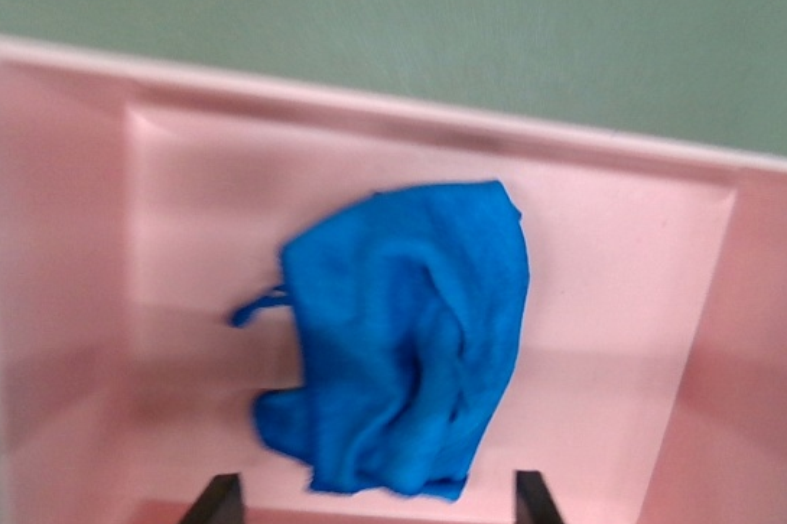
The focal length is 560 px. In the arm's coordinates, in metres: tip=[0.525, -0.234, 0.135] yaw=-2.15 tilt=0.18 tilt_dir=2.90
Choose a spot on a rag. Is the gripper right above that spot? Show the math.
Rag: pixel (403, 337)
Going straight down, the gripper lands at: (376, 349)
Error right in the picture ≈ 0.012 m
Error up in the picture ≈ 0.005 m
Picture right, in the arm's axes = (cos(yaw), sin(yaw)) = (cos(-2.15), sin(-2.15)) = (-0.547, -0.837)
Picture up, in the arm's axes = (-sin(yaw), cos(yaw)) = (0.837, -0.547)
Move = error right × picture right + error up × picture up = 0.012 × (-0.547, -0.837) + 0.005 × (0.837, -0.547) = (-0.002, -0.013) m
Target = tip + move = (0.525, -0.234) + (-0.002, -0.013) = (0.523, -0.247) m
Distance to move = √((-0.002)² + (-0.013)²) = 0.013 m
Lined up (within 0.02 m)? 0.013 < 0.02, so yes
